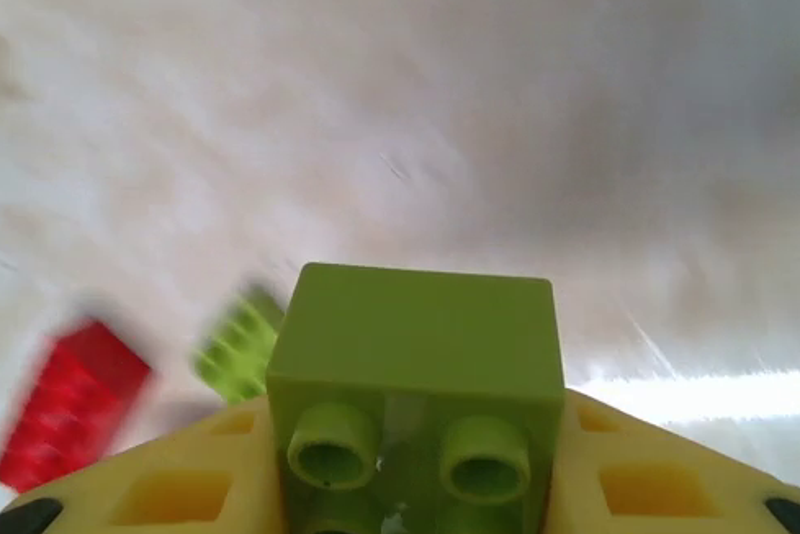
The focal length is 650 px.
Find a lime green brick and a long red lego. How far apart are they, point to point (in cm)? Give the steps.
Lime green brick: at (416, 382), depth ~ 7.2 cm
Long red lego: at (89, 384), depth ~ 20.5 cm
Difference in the image plane ~ 11.2 cm
Depth difference = 20.5 - 7.2 = 13.3 cm
Total distance = sqrt(difference in the image plane**2 + depth difference**2) = sqrt(11.2**2 + 13.3**2) = 17.4 cm
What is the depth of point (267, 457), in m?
0.07
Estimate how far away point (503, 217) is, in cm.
16.7
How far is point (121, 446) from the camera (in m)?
0.23
